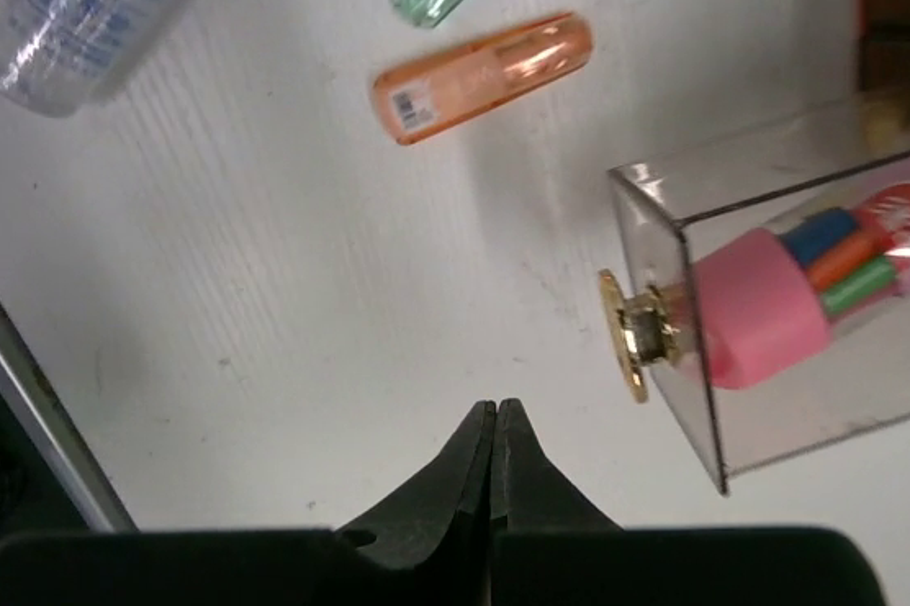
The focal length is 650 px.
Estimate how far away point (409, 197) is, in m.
0.27
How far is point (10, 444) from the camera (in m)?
0.29
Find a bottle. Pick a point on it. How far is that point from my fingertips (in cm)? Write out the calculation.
Where the fingertips would meet: pixel (499, 416), depth ≈ 14.9 cm
Bottle: pixel (441, 90), depth ≈ 24.0 cm
Ahead = object depth - fingertip depth = 24.0 - 14.9 = 9.1 cm
Right of the fingertips ≈ -2.5 cm
Down from the fingertips ≈ -10.9 cm
Straight-line distance = √(ahead² + right² + down²) = √(9.1² + (-2.5)² + (-10.9)²) = 14.4 cm
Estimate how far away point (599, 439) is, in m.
0.34
